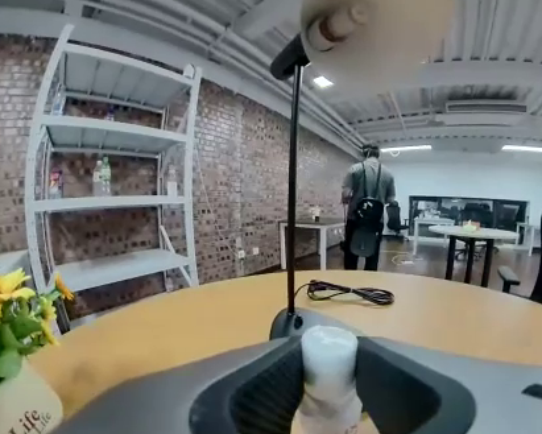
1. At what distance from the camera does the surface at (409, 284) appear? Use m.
I'd estimate 0.42m.
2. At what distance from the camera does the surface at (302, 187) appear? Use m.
I'd estimate 3.42m.
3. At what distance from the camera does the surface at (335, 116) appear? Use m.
I'd estimate 3.17m.
